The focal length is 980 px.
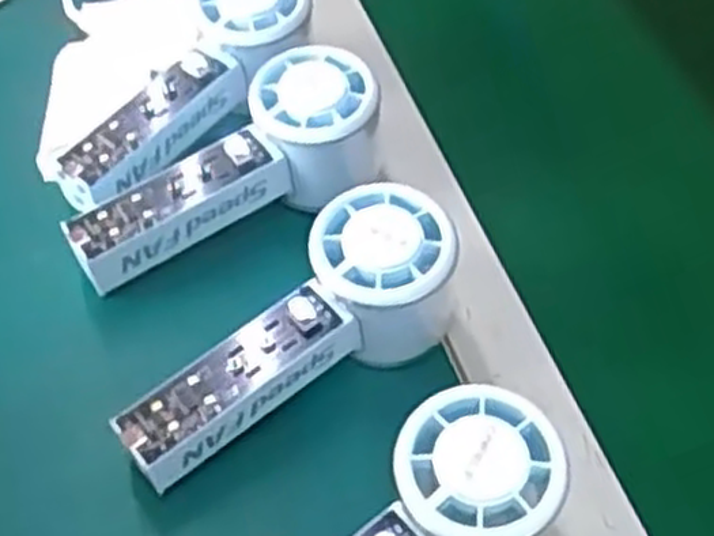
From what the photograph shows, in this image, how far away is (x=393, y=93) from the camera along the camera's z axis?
51.0 centimetres

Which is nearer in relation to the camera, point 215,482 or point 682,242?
point 215,482

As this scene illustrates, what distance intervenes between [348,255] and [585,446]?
0.408 feet

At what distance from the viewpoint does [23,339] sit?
0.438m

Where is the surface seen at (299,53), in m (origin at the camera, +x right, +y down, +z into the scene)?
(-0.026, -0.098, 0.452)

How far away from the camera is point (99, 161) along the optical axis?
445 millimetres

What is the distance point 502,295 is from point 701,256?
0.815 metres

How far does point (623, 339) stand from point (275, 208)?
0.881 m

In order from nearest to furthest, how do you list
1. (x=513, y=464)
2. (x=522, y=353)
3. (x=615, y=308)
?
(x=513, y=464)
(x=522, y=353)
(x=615, y=308)

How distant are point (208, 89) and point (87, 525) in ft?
0.688

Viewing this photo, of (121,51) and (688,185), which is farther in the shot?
(688,185)

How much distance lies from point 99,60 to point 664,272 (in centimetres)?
85.9

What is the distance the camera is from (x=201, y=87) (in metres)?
0.472

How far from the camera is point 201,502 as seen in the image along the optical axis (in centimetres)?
38.8

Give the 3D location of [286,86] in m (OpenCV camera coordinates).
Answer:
(-0.032, -0.082, 0.444)

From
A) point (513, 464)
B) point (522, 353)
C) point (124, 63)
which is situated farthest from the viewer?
point (124, 63)

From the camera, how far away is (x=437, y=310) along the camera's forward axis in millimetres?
437

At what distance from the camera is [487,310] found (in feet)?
1.434

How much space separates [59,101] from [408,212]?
20.8 centimetres

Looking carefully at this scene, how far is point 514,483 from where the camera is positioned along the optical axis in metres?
0.325

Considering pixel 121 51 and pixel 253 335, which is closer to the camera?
pixel 253 335

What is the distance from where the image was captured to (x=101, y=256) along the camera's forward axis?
1.375 feet

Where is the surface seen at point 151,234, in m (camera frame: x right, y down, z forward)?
(-0.089, -0.014, 0.427)
